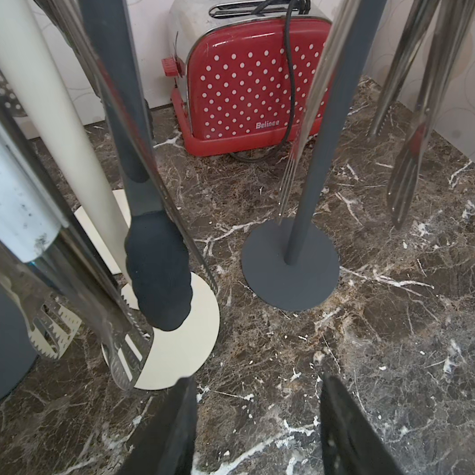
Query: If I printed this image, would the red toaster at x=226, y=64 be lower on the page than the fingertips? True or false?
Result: False.
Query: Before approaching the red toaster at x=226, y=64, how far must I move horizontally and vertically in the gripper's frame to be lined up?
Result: Left: 4.2 cm, up: 8.8 cm.
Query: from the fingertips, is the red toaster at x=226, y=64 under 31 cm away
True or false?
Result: False.
